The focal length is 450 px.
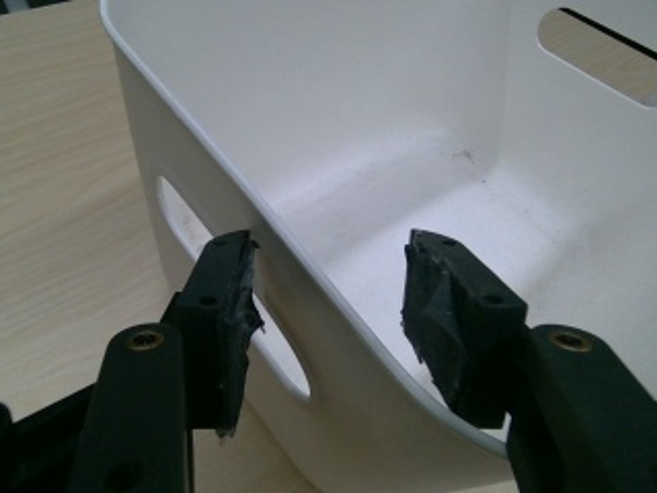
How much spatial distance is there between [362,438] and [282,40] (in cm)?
20.0

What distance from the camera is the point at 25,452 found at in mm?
59

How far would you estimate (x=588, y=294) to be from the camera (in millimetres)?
278

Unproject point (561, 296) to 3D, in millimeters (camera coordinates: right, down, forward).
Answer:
(138, 30, 275)

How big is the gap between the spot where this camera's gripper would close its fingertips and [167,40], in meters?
0.14

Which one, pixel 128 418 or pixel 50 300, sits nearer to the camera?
pixel 128 418

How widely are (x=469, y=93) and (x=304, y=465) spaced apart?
0.26 metres

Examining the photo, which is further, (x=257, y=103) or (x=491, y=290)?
(x=257, y=103)

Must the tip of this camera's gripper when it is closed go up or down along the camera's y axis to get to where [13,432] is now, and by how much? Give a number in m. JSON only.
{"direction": "down", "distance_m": 0.018}

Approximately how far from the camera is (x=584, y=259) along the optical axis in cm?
29.1

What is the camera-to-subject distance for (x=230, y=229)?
12.4cm

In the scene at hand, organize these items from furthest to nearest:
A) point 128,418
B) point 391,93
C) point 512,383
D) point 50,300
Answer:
point 391,93, point 50,300, point 512,383, point 128,418

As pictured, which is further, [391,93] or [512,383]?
[391,93]

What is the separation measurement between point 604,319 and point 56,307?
30.4 centimetres

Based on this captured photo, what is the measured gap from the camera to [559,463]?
6.5 cm

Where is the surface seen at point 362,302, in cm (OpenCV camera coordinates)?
(1.8, 3.1, 24.9)

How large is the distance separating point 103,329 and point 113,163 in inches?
4.91

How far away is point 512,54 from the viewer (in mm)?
300

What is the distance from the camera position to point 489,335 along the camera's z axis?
0.251ft

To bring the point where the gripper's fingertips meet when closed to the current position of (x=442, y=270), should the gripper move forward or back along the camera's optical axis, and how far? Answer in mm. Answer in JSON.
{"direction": "back", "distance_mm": 24}

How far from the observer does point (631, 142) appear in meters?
0.28

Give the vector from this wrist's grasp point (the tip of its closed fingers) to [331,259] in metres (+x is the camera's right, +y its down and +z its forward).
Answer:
(0.001, 0.000, 0.148)

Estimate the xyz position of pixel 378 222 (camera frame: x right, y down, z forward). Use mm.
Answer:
(31, -15, 283)

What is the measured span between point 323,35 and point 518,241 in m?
0.17

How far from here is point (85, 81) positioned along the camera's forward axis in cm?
33.8

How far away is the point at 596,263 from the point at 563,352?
0.25 meters

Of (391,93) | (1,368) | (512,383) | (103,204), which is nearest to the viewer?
(512,383)
